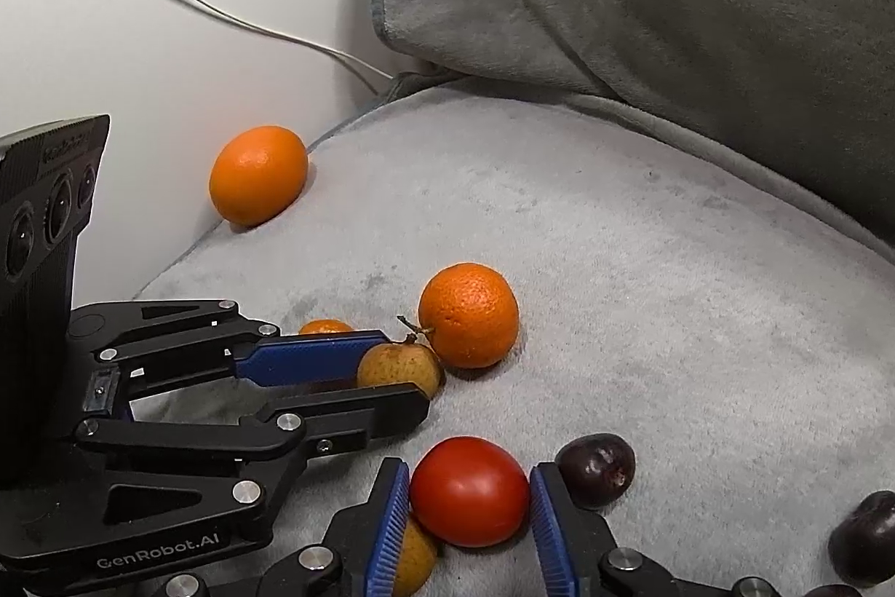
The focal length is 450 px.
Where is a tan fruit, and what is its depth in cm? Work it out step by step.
Position in the image: (386, 362)
Edge pixels: (361, 360), (443, 374)
Size in the image = sqrt((443 - 361)^2 + (374 - 360)^2) = 83 px
True size: about 2.9 cm
Depth = focal length * true size / size in the image = 450 * 2.9 / 83 = 15.7 cm
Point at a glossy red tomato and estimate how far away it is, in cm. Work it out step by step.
Position in the image: (467, 493)
Edge pixels: (419, 463), (522, 522)
Size in the image = sqrt((522 - 419)^2 + (522 - 463)^2) = 119 px
True size: about 3.2 cm
Depth = focal length * true size / size in the image = 450 * 3.2 / 119 = 12.1 cm
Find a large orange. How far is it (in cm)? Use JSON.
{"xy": [261, 171], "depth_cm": 24.9}
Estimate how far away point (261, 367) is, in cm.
14.8
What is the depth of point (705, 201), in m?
0.177
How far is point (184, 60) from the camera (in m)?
0.220
